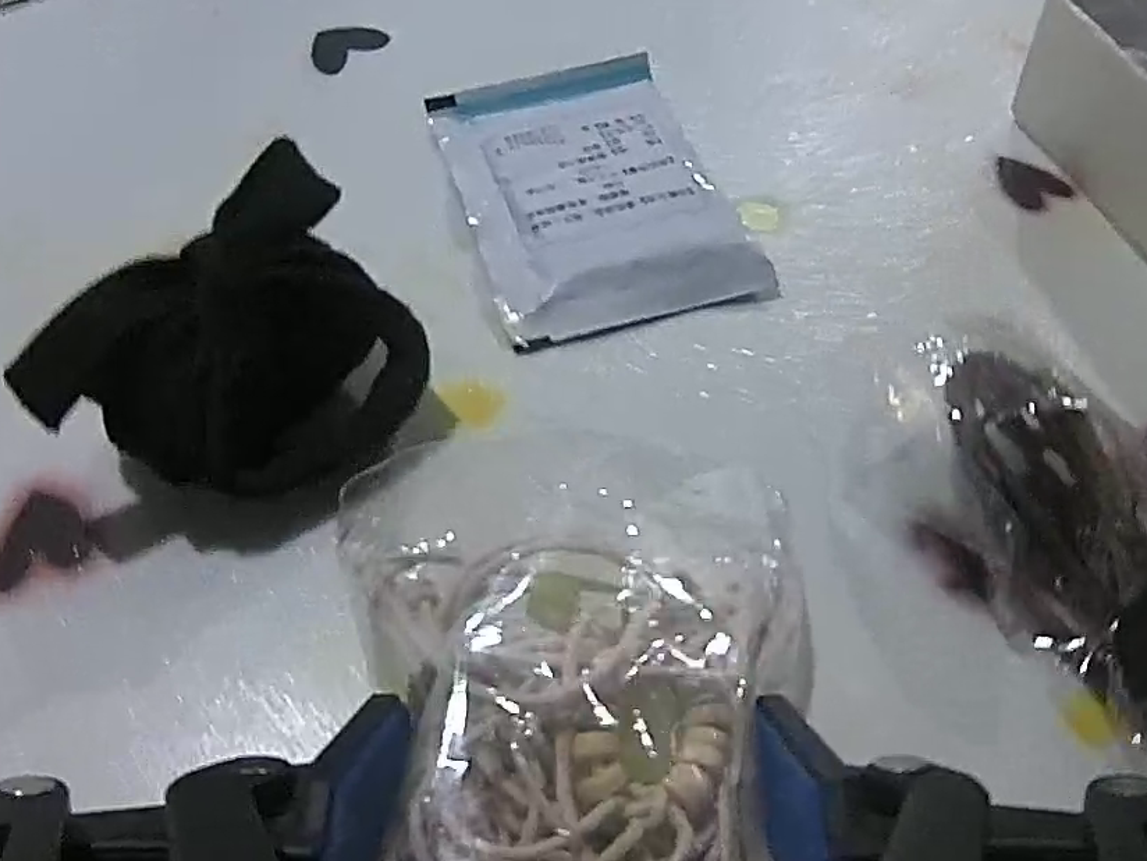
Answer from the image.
xyz of the black fabric scrunchie relative to the camera, in cm, axes x forward, y left, z up.
(19.3, 6.8, 2.4)
What is the 3D position of the silver-white pouch relative to the camera, given as x, y, z in cm with axes x forward, y left, z up?
(25.6, -0.5, 6.6)
